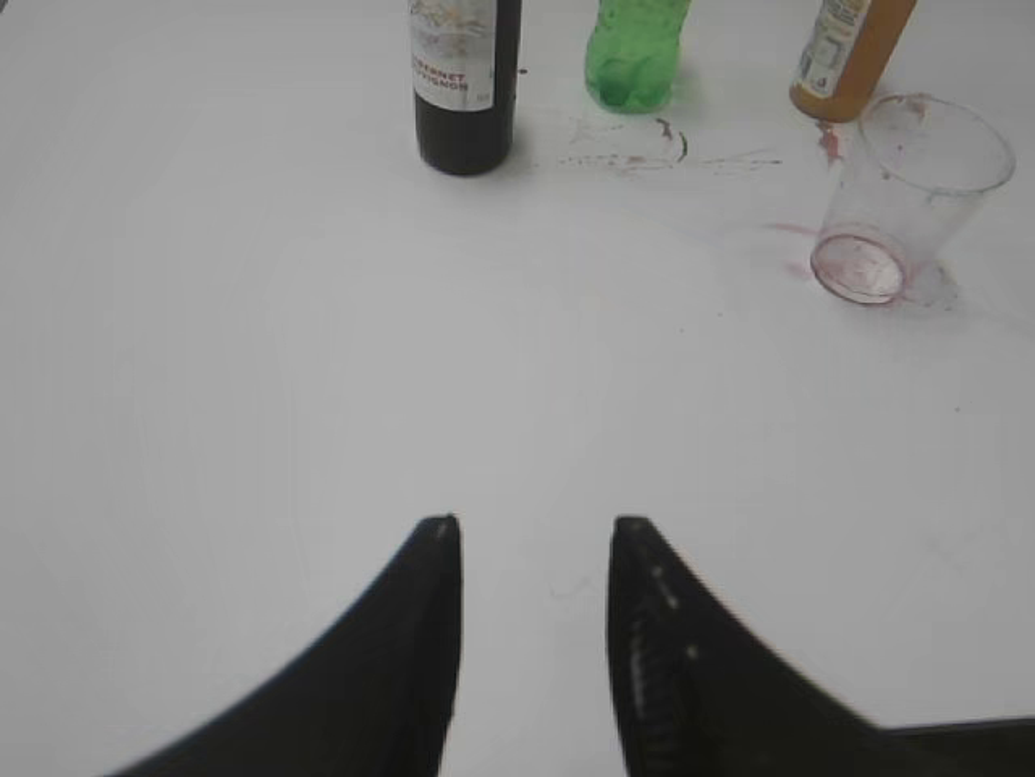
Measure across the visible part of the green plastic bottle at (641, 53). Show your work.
Actual size ≈ 6.2 cm
Edge pixels: (587, 42), (678, 61)
Size in pixels = √((678 − 587)² + (61 − 42)²) = 93 px
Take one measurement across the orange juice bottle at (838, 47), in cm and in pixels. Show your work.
Actual size ≈ 5.4 cm
Edge pixels: (810, 33), (884, 69)
Size in pixels = √((884 − 810)² + (69 − 33)²) = 82 px
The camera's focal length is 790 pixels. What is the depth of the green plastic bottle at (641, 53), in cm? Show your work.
Distance = focal length × actual size / size in pixels = 790 × 6.2 / 93 = 52.7 cm
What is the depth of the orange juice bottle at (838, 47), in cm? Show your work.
Distance = focal length × actual size / size in pixels = 790 × 5.4 / 82 = 52.0 cm
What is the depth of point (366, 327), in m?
0.42
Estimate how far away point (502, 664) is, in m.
0.32
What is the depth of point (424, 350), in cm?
41.4
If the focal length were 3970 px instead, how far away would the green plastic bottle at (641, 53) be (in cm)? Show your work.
Distance = focal length × actual size / size in pixels = 3970 × 6.2 / 93 = 264.7 cm
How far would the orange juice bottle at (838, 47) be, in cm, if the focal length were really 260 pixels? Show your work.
Distance = focal length × actual size / size in pixels = 260 × 5.4 / 82 = 17.1 cm
